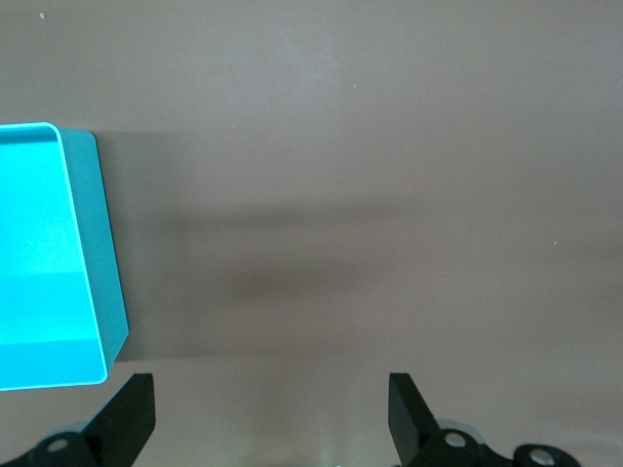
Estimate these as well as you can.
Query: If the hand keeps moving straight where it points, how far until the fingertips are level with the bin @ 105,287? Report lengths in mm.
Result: 347
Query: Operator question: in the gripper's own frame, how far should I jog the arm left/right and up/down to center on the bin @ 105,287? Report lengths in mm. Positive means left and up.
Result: [241, -45]
